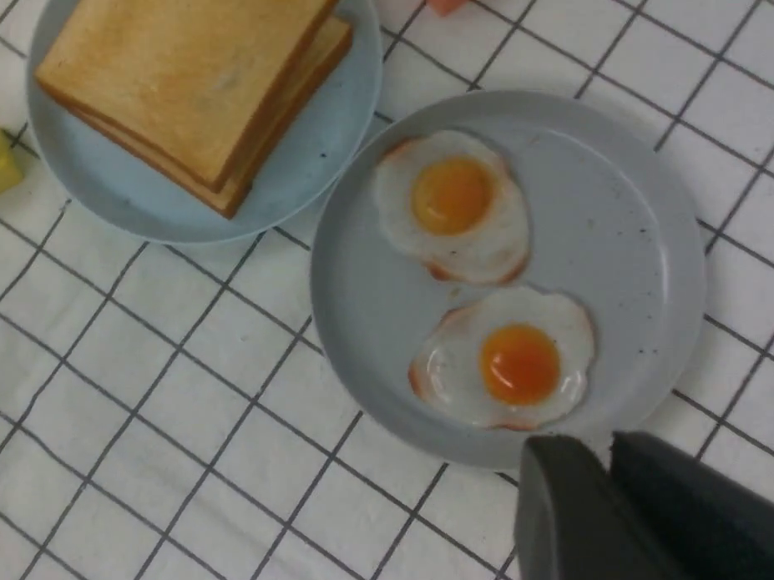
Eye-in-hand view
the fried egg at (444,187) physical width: 71mm.
